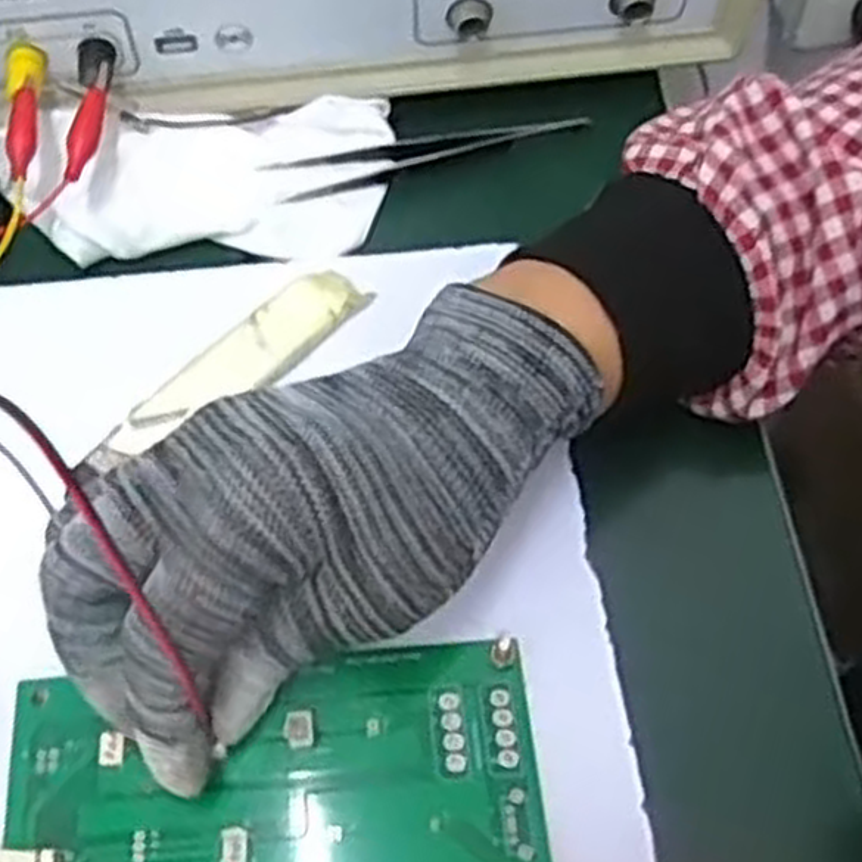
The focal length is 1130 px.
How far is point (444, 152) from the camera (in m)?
0.410
